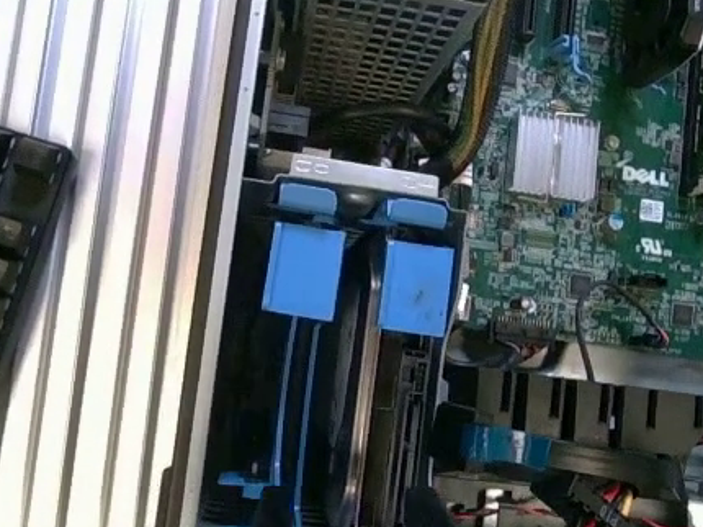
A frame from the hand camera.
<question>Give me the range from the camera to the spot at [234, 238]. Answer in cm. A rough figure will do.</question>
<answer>The camera is 19 centimeters from the spot at [234, 238].</answer>
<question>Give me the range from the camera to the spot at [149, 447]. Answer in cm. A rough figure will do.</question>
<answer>The camera is 33 centimeters from the spot at [149, 447].</answer>
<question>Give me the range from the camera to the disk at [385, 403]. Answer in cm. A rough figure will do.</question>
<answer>The camera is 19 centimeters from the disk at [385, 403].</answer>
